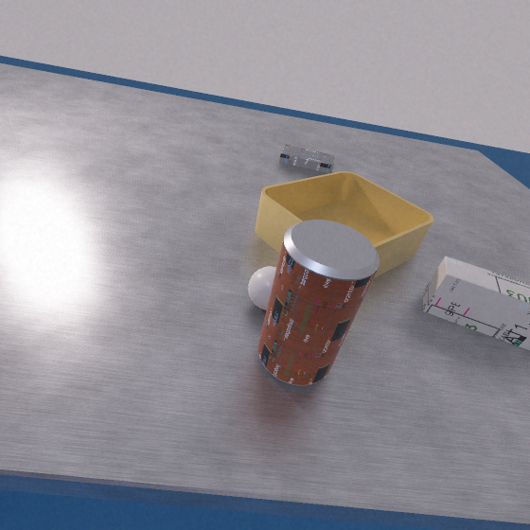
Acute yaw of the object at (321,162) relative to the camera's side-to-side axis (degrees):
11
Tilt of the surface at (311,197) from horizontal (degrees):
90
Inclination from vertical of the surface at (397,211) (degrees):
0
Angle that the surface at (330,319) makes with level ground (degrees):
90
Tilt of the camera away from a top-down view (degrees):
53
